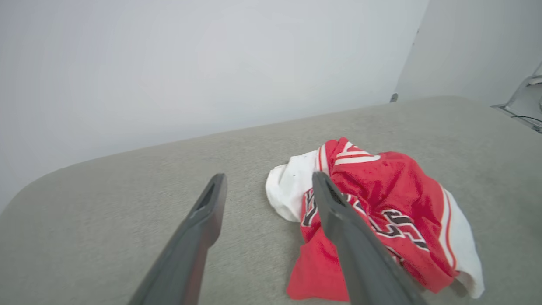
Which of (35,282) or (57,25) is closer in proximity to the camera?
(35,282)

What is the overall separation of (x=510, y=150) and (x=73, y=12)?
2.729ft

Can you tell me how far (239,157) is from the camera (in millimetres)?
373

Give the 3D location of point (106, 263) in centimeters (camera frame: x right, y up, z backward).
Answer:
(-18.9, -12.8, -24.2)

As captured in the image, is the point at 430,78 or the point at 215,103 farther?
the point at 430,78

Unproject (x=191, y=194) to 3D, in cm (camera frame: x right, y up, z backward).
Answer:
(-11.4, -6.1, -31.0)

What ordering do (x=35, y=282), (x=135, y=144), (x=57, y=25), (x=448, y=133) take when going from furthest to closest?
(x=135, y=144)
(x=448, y=133)
(x=57, y=25)
(x=35, y=282)

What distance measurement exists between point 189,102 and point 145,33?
0.163 meters

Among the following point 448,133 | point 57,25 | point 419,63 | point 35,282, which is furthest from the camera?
point 419,63

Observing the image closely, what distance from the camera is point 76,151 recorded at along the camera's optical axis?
18.92 inches

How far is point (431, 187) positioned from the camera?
0.245 metres

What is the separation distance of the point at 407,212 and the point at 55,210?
47.5 cm

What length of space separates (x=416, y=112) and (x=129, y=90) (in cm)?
64.9

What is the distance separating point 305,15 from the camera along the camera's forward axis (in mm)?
489

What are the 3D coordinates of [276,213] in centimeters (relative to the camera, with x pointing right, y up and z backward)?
(0.7, -7.9, -28.4)

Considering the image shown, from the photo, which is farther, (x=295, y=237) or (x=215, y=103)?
(x=215, y=103)

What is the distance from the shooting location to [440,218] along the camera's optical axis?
23.0 centimetres

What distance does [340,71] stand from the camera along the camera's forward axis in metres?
0.616

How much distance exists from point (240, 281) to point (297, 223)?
0.299 feet

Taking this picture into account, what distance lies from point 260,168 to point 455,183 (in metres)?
0.301

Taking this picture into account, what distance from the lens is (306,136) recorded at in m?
0.417

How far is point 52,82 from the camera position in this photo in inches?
15.23

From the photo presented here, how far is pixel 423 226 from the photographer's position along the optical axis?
0.738 feet
